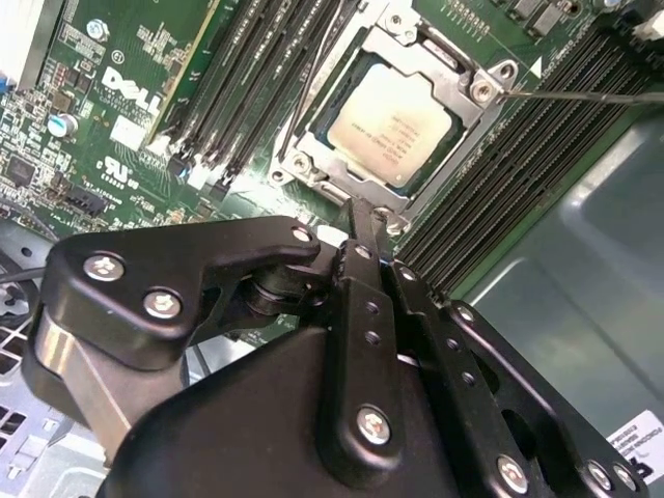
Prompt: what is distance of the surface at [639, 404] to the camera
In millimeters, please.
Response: about 126 millimeters

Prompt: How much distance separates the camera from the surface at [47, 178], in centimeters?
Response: about 19.6 centimeters

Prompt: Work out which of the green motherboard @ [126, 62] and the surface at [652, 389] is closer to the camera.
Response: the surface at [652, 389]

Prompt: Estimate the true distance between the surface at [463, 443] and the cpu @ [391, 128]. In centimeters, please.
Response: about 13.8 centimeters

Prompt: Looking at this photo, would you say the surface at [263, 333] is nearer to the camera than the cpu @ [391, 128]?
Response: nope

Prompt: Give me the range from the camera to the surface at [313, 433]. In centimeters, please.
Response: about 6.5 centimeters

